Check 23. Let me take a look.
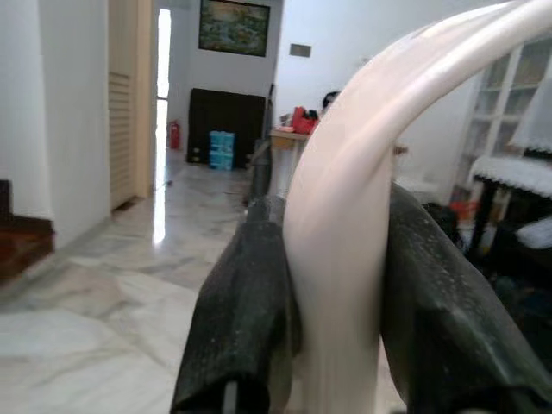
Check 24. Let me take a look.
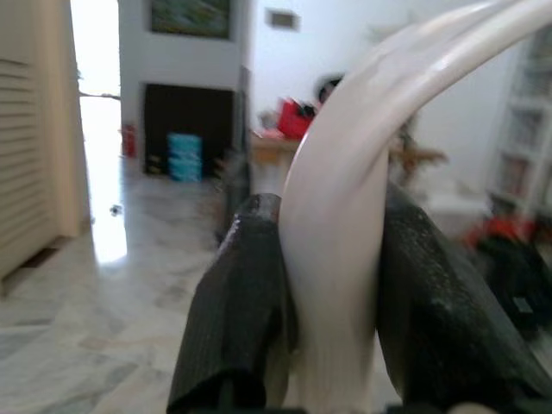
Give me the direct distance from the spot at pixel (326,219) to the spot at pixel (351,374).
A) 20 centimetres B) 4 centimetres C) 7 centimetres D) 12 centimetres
B) 4 centimetres
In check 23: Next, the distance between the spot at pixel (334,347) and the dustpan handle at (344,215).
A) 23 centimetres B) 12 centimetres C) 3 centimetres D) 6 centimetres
C) 3 centimetres
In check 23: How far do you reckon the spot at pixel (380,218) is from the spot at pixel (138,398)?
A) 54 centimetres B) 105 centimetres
B) 105 centimetres
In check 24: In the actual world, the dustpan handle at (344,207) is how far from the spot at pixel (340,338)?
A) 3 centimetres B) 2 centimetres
A) 3 centimetres
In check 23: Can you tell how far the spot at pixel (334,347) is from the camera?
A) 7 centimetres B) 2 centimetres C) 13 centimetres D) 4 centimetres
A) 7 centimetres
